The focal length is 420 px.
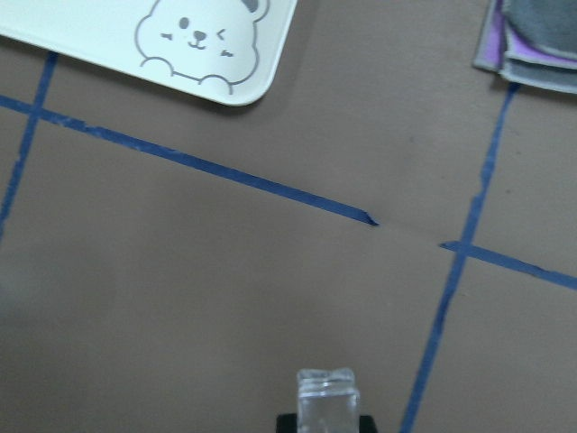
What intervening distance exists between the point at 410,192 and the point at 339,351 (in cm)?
14.9

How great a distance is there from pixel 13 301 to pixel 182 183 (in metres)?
0.188

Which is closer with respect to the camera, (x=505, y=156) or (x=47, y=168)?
(x=505, y=156)

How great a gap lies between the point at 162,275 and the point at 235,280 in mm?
65

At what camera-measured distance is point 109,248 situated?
14.63 inches

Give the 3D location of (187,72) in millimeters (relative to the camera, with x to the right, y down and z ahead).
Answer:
(-90, -126, 368)

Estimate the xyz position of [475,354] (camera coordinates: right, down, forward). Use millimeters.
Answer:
(156, 117, 350)

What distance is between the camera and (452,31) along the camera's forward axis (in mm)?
356

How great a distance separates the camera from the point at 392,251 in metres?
0.356

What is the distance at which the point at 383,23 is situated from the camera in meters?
0.360

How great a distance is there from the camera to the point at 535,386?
346mm

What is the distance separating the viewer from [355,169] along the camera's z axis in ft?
1.179

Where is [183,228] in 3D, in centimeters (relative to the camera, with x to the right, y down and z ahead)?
(-9.4, 1.2, 36.8)

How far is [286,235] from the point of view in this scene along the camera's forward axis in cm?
36.2

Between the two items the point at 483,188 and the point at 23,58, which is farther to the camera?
the point at 23,58

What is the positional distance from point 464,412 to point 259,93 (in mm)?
321

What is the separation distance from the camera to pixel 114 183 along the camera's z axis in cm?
37.2

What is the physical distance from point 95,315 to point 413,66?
0.354m

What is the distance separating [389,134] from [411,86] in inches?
1.79

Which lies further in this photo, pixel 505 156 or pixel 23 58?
pixel 23 58

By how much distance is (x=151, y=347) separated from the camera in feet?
1.205
